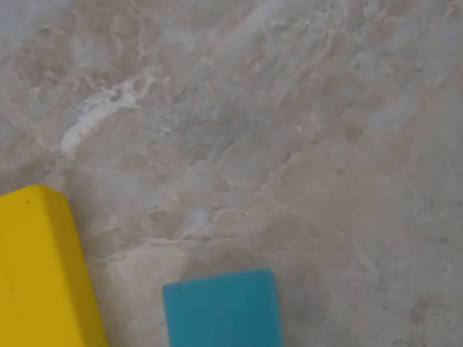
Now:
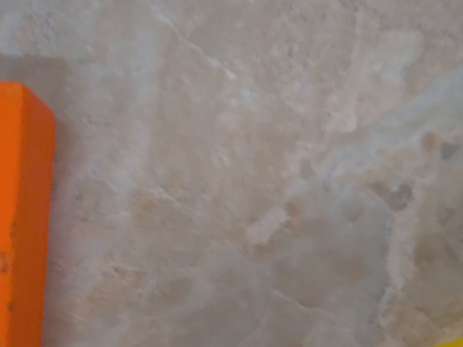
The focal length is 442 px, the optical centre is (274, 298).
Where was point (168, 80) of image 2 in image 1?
out of view
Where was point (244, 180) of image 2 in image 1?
out of view
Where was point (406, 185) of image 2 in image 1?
out of view
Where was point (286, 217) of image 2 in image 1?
out of view
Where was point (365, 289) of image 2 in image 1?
out of view
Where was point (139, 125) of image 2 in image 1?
out of view
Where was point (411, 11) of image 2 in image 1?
out of view
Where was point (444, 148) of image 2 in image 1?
out of view
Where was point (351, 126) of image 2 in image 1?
out of view
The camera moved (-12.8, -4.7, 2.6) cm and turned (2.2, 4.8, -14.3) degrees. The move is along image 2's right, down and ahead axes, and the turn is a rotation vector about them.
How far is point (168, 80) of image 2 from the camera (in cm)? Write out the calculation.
In image 1: out of view, so can't triangulate
Estimated depth ≈ 10.5 cm
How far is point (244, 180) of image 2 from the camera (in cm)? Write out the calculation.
In image 1: out of view, so can't triangulate
Estimated depth ≈ 10.4 cm
